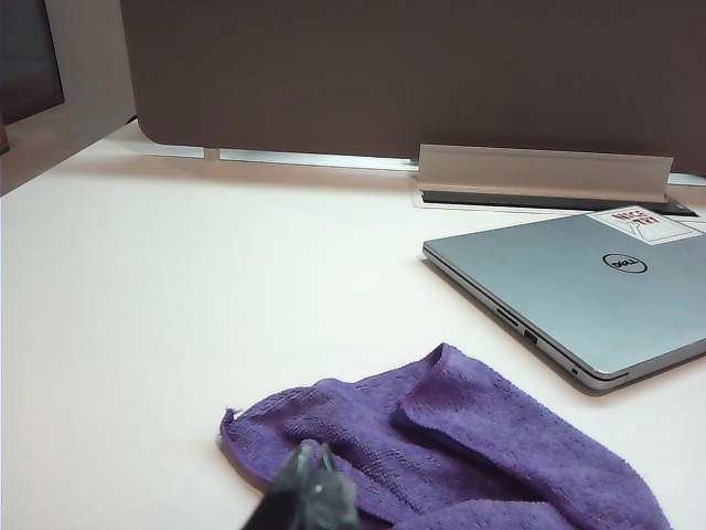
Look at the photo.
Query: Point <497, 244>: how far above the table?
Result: Its height is 2.0 centimeters.
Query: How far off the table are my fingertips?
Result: The drop is 15.7 centimeters.
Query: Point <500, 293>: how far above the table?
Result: Its height is 2.1 centimeters.
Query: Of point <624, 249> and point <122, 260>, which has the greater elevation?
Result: It's point <624, 249>.
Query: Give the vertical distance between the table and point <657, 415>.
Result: Its height is 0.0 centimeters.
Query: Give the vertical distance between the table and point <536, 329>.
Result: It's 1.8 centimeters up.
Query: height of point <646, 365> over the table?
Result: Its height is 1.5 centimeters.
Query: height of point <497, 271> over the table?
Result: Its height is 2.1 centimeters.
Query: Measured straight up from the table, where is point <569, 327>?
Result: It's 2.0 centimeters up.
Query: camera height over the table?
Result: It's 23.6 centimeters up.
